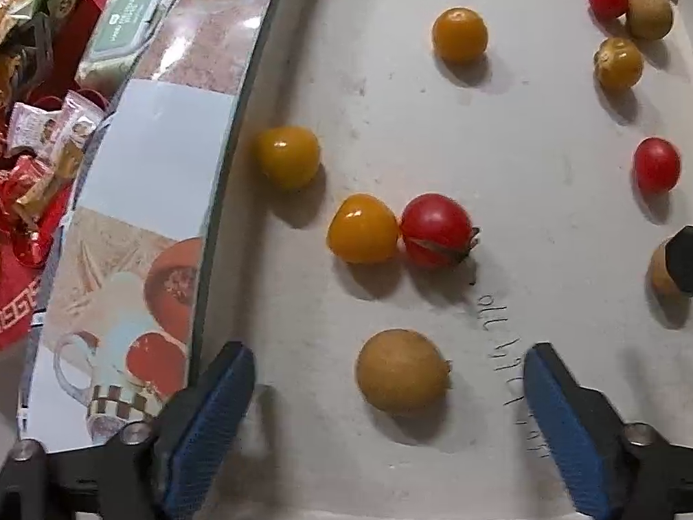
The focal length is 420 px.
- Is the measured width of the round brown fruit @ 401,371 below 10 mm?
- nope
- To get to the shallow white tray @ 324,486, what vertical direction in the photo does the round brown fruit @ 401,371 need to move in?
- down
